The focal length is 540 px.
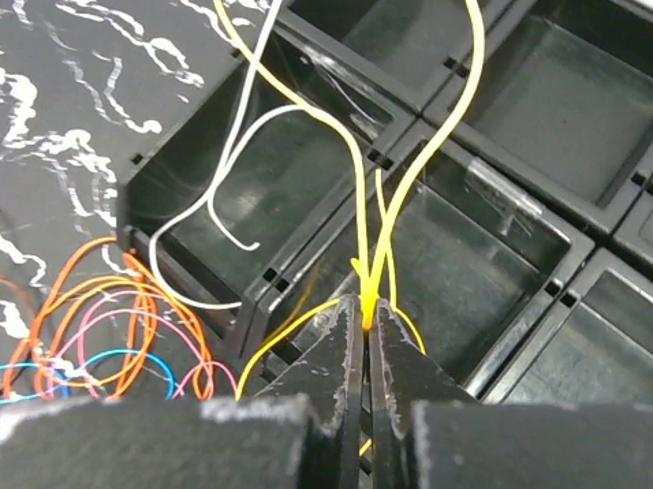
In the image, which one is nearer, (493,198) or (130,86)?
(493,198)

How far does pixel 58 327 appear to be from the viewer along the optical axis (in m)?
0.40

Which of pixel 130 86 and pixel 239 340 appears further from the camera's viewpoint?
pixel 130 86

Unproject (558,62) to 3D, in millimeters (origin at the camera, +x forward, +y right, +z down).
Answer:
(378, 170, -134)

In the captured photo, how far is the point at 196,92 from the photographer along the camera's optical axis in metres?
0.43

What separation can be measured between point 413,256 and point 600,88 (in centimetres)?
18.3

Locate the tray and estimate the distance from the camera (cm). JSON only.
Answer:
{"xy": [641, 374], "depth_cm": 31.7}

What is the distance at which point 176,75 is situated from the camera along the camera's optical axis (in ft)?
1.43

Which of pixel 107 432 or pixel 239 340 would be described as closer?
pixel 107 432

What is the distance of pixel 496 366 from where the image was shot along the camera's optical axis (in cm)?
26.5

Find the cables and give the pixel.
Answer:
[370, 286]

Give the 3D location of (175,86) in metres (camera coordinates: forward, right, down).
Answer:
(0.433, -0.119, -0.125)

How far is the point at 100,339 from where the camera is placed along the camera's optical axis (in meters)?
0.39

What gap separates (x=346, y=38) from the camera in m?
0.41

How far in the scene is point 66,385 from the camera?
1.274 ft

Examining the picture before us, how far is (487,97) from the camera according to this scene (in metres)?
0.37

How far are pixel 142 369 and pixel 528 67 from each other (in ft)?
1.15

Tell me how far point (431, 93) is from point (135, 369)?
267mm

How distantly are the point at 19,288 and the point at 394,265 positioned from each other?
0.28 meters
